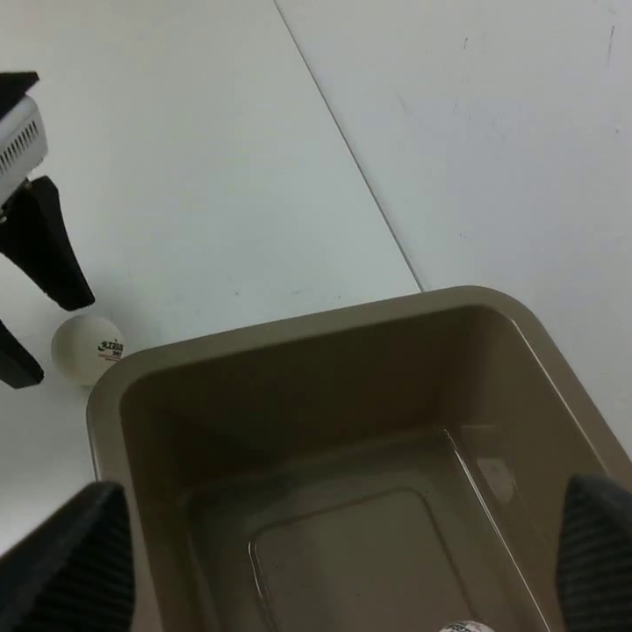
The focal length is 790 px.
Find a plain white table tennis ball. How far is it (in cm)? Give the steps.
Position in the image: (89, 345)
Opposite edges: (60, 370), (111, 322)
Size in pixels = √((111 - 60)² + (370 - 322)²) = 70 px
Real size ≈ 3.9 cm
Distance from the camera = focal length × real size / size in pixels = 790 × 3.9 / 70 = 44.0 cm
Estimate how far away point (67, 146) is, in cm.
61.8
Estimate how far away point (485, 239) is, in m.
0.46
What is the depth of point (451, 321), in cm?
42.0
